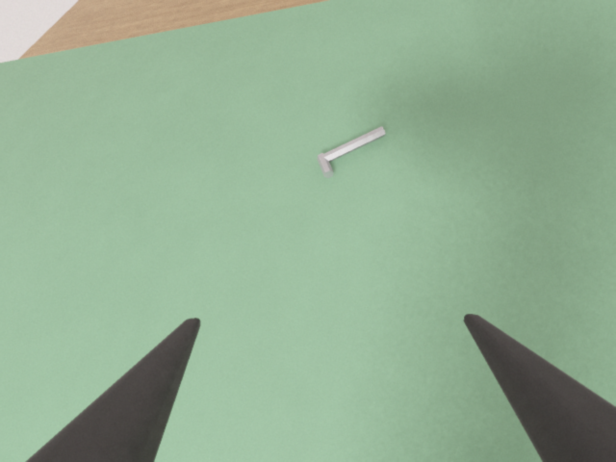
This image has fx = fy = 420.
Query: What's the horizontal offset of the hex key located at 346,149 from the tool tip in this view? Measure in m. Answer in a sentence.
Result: Centering the tool tip on the hex key located at 346,149 calls for a sideways translation of 0.031 m right.
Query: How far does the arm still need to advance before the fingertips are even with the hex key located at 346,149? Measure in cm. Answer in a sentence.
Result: The forward distance from the fingertips along the gripper's pointing direction to the hex key located at 346,149 is 25.4 cm.
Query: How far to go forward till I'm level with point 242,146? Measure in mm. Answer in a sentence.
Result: The gripper's remaining advance to be level with point 242,146 is 326 mm.
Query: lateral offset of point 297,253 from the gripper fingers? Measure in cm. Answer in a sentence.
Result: In the left-right direction, point 297,253 is displaced from the claw by 1.3 cm left.
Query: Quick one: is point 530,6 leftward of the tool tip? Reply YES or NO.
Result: NO
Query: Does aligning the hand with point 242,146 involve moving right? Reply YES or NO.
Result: NO
